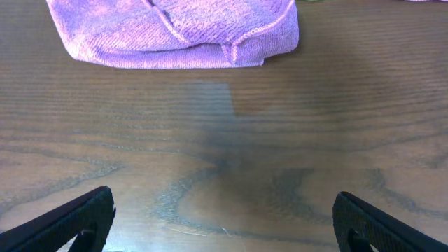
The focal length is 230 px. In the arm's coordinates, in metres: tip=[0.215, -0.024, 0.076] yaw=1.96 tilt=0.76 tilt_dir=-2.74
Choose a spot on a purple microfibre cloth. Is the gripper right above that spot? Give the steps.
Purple microfibre cloth: pixel (157, 34)
Spot straight below the gripper: (223, 205)
Error right in the picture ≈ -0.055 m
Error up in the picture ≈ 0.133 m
Picture right, in the arm's axes = (cos(yaw), sin(yaw)) = (cos(1.96), sin(1.96)) = (-0.379, 0.925)
Picture up, in the arm's axes = (-sin(yaw), cos(yaw)) = (-0.925, -0.379)
Move = error right × picture right + error up × picture up = -0.055 × (-0.379, 0.925) + 0.133 × (-0.925, -0.379) = (-0.102, -0.101) m
New position = tip + move = (0.215, -0.024) + (-0.102, -0.101) = (0.113, -0.125) m
Length of the move = √((-0.102)² + (-0.101)²) = 0.144 m
Lined up (within 0.02 m)? 0.144 ≥ 0.02, so no
